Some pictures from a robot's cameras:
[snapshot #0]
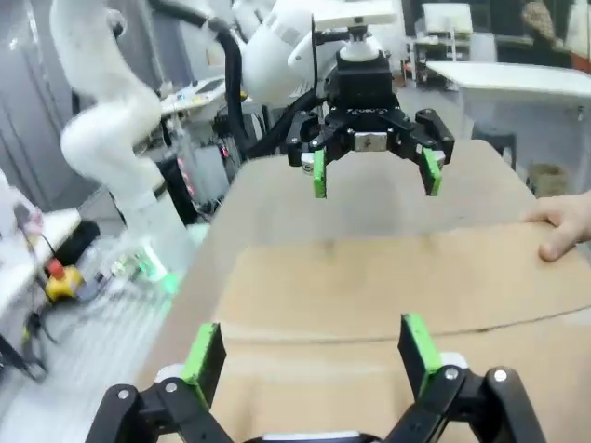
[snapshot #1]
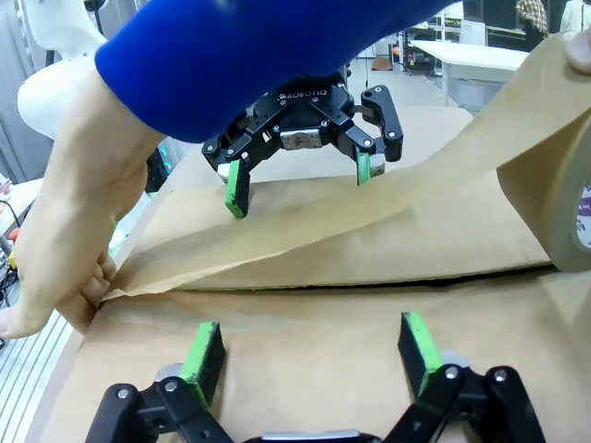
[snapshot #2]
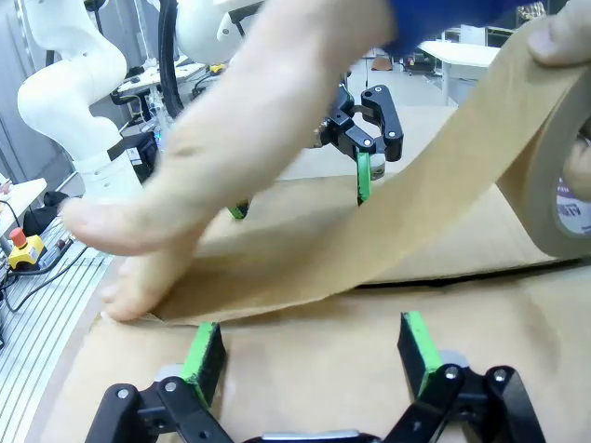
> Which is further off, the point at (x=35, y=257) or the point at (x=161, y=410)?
The point at (x=35, y=257)
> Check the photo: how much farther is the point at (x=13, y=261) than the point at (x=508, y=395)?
Around 20.1 inches
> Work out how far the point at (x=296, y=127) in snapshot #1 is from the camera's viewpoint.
Around 9.9 inches
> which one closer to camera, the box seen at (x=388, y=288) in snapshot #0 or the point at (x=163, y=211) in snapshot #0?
The box seen at (x=388, y=288) in snapshot #0
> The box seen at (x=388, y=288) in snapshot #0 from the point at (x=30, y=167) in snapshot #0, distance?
Around 120.8 inches
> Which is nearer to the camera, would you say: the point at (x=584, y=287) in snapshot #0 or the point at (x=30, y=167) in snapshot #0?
The point at (x=584, y=287) in snapshot #0
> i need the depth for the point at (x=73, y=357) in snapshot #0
Around 21.0 inches
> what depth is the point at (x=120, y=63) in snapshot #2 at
Around 22.0 inches
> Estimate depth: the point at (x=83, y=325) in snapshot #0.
Around 24.0 inches
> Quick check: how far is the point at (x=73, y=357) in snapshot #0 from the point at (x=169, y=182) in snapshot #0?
Around 61.1 inches
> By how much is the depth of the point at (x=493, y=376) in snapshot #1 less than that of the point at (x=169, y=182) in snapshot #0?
74.0 inches
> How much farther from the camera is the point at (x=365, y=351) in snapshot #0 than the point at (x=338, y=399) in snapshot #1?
3.8 inches
